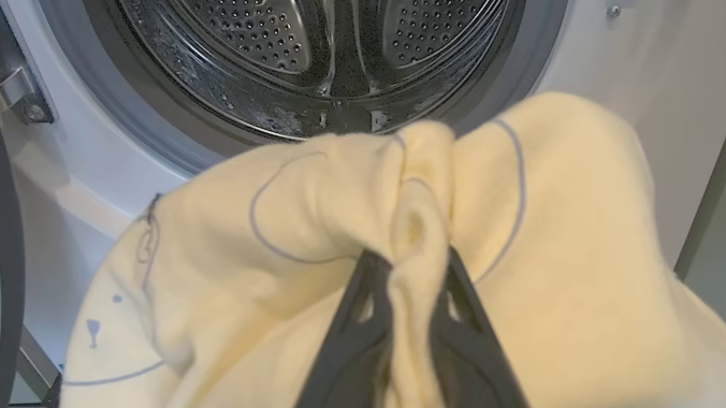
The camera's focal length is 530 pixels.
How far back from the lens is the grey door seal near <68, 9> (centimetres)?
about 34 centimetres
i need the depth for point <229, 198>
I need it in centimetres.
about 12 centimetres
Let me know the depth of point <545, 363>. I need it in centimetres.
about 9 centimetres
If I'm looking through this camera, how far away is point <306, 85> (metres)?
about 0.43 metres
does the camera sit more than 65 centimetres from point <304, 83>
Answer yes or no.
no
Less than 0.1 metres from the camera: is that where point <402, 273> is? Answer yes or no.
yes
